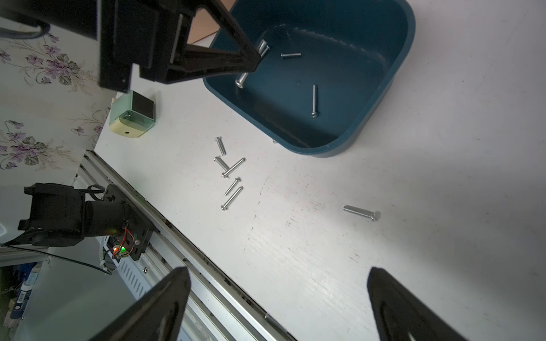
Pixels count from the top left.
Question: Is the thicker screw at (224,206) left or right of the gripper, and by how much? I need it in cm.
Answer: 7.6cm to the left to line up with the thicker screw at (224,206).

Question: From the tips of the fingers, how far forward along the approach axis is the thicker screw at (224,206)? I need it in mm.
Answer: I'd say 175mm.

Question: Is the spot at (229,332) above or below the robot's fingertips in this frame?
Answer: In the frame, the spot at (229,332) is below the robot's fingertips.

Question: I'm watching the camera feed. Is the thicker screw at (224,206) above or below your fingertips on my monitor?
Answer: The thicker screw at (224,206) appears above the fingertips in the image.

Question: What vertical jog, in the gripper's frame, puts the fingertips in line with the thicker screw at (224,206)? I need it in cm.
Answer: The up/down move of the end effector in its own frame that lines it up with the thicker screw at (224,206) is 9.0cm down.

